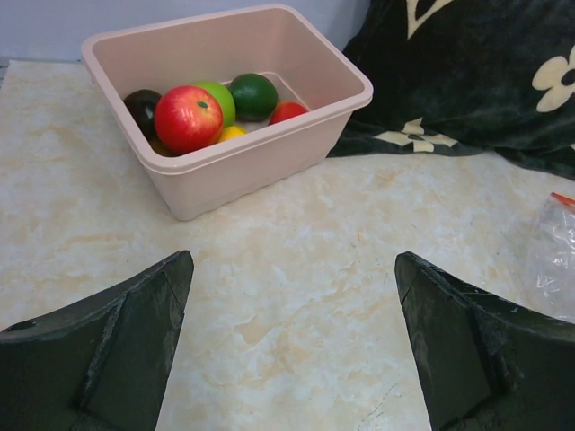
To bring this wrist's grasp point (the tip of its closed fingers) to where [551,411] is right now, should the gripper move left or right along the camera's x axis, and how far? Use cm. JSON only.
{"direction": "right", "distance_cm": 4.6}

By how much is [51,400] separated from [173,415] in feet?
1.060

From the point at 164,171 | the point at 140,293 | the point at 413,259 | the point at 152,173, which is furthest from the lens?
the point at 152,173

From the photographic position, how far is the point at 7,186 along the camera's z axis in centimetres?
43.1

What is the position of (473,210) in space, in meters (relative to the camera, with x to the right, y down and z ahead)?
(0.288, -0.009, 0.555)

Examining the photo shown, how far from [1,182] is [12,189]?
18mm

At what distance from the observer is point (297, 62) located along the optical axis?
52.4 cm

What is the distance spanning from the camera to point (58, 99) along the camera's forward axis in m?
0.519

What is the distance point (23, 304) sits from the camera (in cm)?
36.4

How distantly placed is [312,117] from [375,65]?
0.231 m

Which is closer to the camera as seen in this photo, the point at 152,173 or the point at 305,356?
the point at 152,173

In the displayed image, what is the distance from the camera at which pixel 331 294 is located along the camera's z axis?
43.6 cm

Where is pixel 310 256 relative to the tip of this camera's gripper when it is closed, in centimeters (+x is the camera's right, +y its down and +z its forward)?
(2.3, 3.3, 30.9)

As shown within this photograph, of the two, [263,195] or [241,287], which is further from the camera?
[263,195]

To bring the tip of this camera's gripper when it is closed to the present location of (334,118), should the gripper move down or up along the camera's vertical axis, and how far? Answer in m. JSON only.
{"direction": "up", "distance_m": 0.139}

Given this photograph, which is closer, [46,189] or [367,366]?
[367,366]

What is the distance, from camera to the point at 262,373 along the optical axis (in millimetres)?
373

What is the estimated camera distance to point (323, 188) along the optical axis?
1.712 feet

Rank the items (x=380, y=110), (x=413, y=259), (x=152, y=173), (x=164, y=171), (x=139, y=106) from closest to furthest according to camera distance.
(x=413, y=259) → (x=164, y=171) → (x=152, y=173) → (x=139, y=106) → (x=380, y=110)

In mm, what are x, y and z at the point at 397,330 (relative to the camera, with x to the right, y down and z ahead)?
(129, 140, 427)

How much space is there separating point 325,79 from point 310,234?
8.61 inches

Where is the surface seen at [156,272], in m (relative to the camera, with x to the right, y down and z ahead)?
(-0.046, 0.019, 0.118)

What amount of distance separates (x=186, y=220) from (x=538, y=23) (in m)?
0.542

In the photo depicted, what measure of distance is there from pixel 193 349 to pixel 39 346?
339 millimetres

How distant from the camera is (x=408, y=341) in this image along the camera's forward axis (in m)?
0.422

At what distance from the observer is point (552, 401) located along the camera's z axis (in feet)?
0.202

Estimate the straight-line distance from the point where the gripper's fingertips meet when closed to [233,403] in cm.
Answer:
27.3
